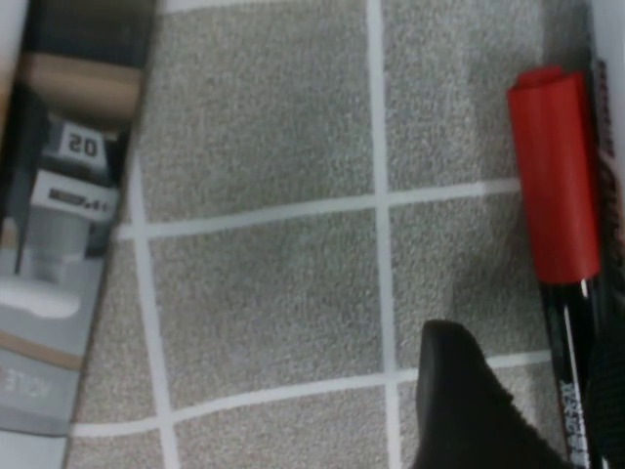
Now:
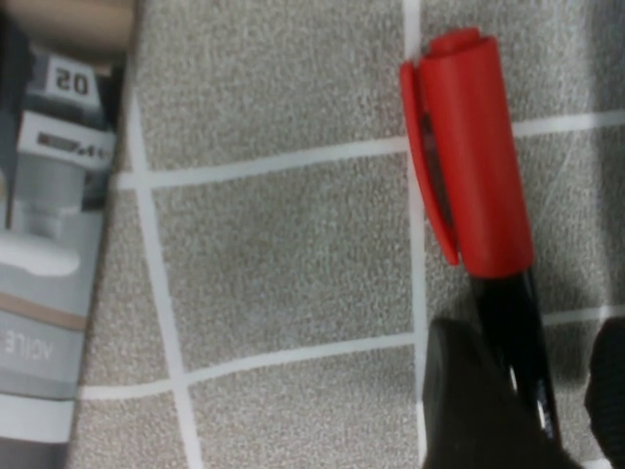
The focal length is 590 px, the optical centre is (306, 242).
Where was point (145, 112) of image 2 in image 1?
[145, 172]
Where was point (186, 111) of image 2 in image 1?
[181, 171]
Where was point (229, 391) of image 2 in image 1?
[211, 429]
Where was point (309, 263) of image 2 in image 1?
[288, 307]
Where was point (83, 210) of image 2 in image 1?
[86, 257]
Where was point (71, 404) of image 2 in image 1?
[64, 440]
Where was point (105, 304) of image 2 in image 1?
[101, 345]
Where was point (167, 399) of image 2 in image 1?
[154, 436]
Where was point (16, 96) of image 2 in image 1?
[32, 157]
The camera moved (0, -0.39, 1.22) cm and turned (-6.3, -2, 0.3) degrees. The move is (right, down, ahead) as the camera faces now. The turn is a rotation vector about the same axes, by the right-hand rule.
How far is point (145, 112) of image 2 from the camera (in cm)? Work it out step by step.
Match in image 1: (145, 172)
Lens distortion: small
Corrected for the turn = (145, 172) rotated by (6.3, 2, -0.3) degrees = (164, 107)
Shift in x = 164 − 145 = 19 px
Pixels from centre = 164 − 306 = -142 px
Depth = (focal length × move right − pixels from centre × move ahead) ÷ shift = (590 × 0 − (-142) × 1.22) ÷ 19 = (0 − (-173.24)) ÷ 19 = 173.24 ÷ 19 = 9.1 cm
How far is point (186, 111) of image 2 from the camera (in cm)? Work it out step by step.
Match in image 1: (181, 171)
Lens distortion: small
Corrected for the turn = (181, 171) rotated by (6.3, 2, -0.3) degrees = (200, 105)
Shift in x = 200 − 186 = 14 px
Pixels from centre = 200 − 306 = -106 px
Depth = (focal length × move right − pixels from centre × move ahead) ÷ shift = (590 × 0 − (-106) × 1.22) ÷ 14 = (0 − (-129.32)) ÷ 14 = 129.32 ÷ 14 = 9.2 cm
